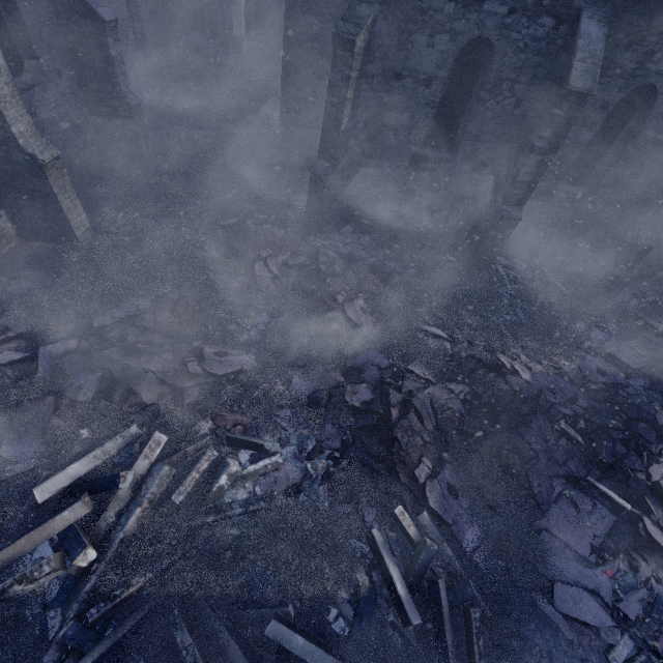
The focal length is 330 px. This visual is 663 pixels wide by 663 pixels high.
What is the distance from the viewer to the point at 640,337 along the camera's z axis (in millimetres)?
9531

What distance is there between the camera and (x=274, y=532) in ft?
16.6

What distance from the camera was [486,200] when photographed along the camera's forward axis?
9961 mm

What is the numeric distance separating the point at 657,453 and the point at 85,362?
1122 centimetres

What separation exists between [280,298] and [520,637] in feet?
24.3

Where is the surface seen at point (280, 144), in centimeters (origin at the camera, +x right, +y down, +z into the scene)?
(-178, -650, 1152)

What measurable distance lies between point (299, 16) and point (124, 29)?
726 centimetres

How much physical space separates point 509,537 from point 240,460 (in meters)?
4.61

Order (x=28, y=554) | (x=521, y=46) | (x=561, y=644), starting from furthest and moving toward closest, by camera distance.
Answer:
1. (x=521, y=46)
2. (x=561, y=644)
3. (x=28, y=554)

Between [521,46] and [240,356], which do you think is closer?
[240,356]

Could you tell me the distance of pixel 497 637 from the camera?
4.78 metres

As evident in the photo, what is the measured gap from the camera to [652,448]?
6.60 metres

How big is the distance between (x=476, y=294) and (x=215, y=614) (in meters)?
8.88

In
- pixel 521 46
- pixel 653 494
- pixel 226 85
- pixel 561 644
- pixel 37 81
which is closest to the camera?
pixel 561 644

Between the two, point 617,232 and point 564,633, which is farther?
point 617,232

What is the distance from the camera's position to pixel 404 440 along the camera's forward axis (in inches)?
226

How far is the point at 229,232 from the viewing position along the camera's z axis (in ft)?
30.5

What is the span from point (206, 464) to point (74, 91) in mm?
11186

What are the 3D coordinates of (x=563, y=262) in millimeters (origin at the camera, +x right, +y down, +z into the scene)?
(8239, -2452, 11797)

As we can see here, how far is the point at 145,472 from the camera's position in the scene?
5004 mm

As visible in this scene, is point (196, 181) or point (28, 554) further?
point (196, 181)

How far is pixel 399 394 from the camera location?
21.1 ft

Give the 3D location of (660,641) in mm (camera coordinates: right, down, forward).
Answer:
(4918, 4639, 4957)
